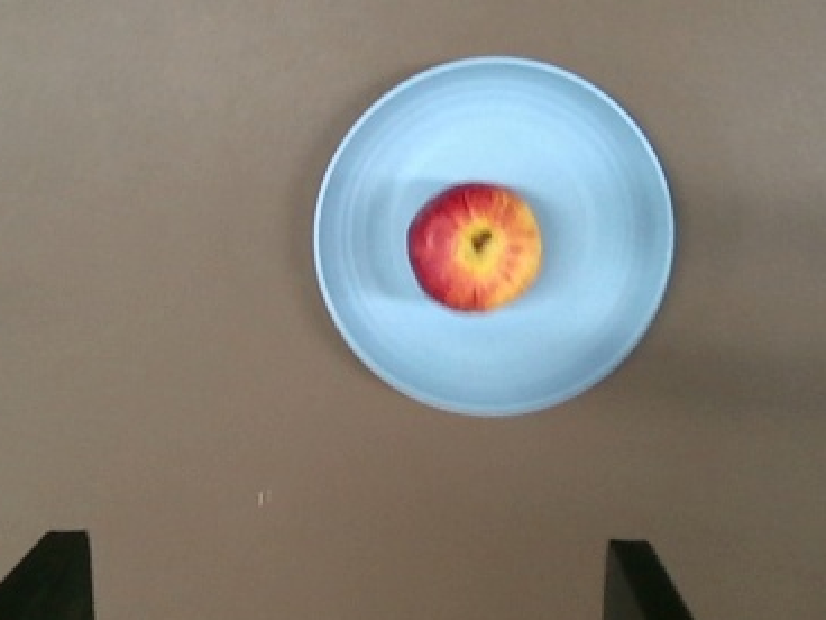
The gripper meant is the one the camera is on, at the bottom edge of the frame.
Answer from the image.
How do I get my jaws over to the light blue plate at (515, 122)? Need all three directions. -> right 7.2 cm, up 11.1 cm, forward 33.7 cm
how should u move the fingers to reach the small round red-and-yellow apple at (474, 241) (side, height, depth) -> right 4.6 cm, up 4.7 cm, forward 28.6 cm
